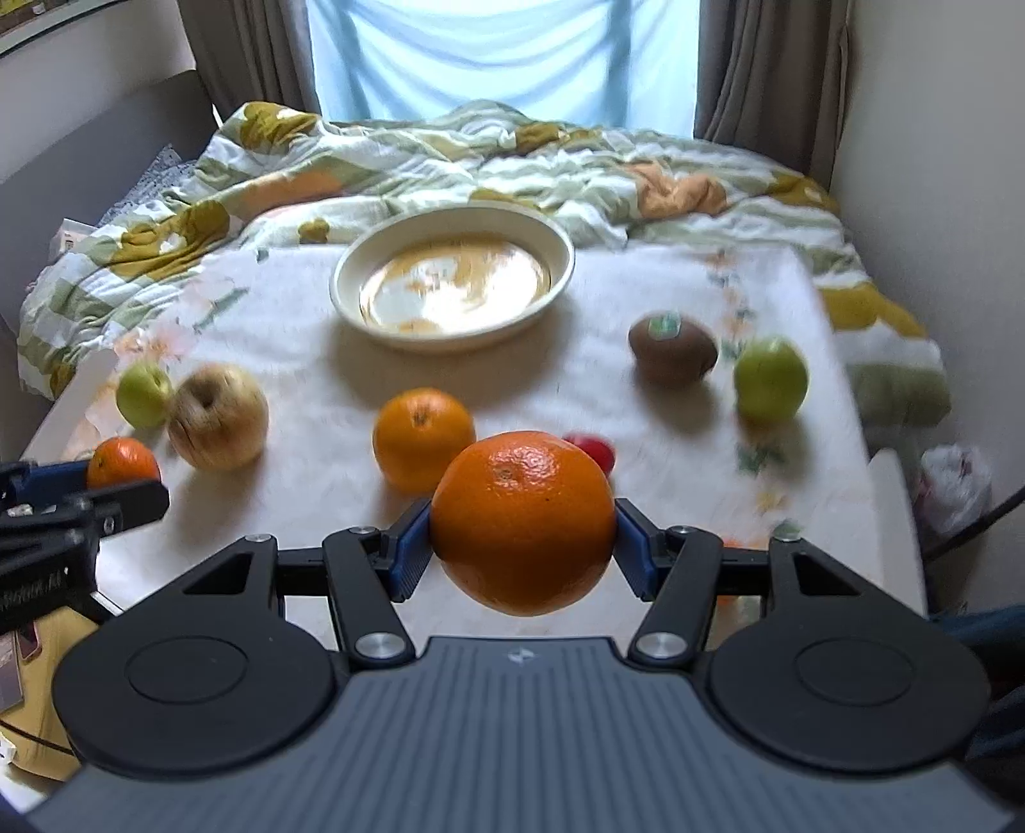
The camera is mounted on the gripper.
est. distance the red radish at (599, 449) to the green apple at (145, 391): 13.0 inches
